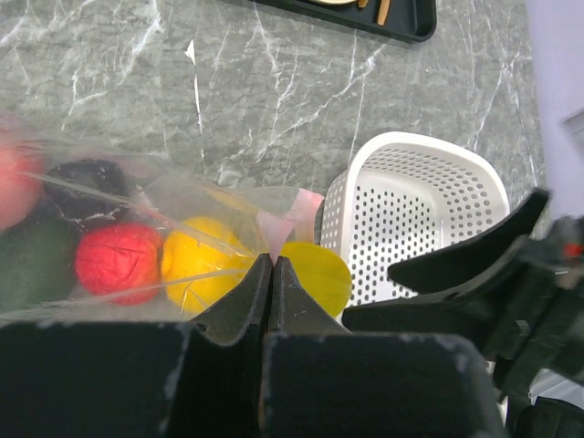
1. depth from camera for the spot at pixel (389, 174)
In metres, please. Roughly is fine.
0.46 metres
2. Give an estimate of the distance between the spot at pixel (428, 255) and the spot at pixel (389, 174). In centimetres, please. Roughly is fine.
21 centimetres
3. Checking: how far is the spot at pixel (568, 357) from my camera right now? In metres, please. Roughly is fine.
0.16 metres
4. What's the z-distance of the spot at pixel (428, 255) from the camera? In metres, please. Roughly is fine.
0.26 metres
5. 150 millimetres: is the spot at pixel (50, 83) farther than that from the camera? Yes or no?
yes
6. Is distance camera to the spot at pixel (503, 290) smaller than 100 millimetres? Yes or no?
no
